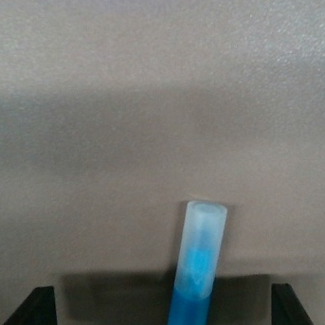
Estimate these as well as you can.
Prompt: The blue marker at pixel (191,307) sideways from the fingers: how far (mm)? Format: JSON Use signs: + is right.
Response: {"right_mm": 12}

